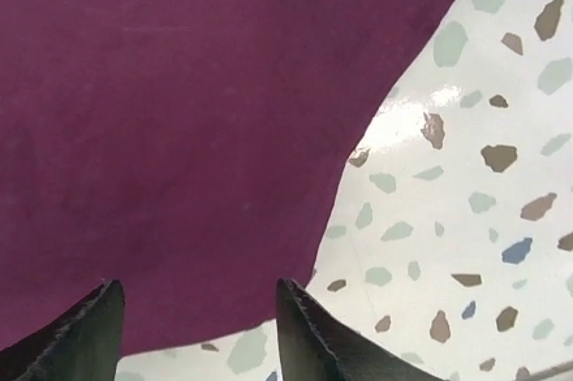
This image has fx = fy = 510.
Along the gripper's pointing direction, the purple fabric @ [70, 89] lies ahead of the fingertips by 8.4cm.
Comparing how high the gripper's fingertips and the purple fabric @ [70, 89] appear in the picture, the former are lower.
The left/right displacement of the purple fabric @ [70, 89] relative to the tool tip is 5.2cm left.
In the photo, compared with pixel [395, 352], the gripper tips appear higher.
